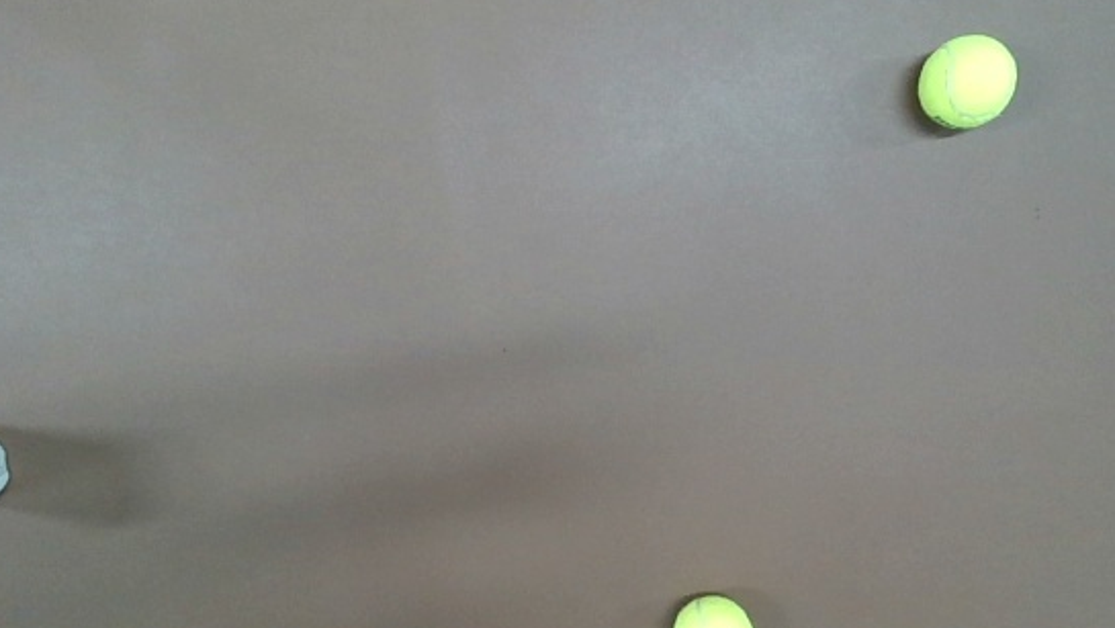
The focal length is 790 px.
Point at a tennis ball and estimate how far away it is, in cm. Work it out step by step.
Location: (970, 72)
Edges: (967, 35), (967, 127)
Span in pixels = 127 − 35 = 92 px
True span ≈ 6.4 cm
Distance = focal length × true span ÷ span in pixels = 790 × 6.4 ÷ 92 = 55.0 cm
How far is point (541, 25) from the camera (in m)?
0.608
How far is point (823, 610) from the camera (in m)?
0.703
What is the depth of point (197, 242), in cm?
64.7
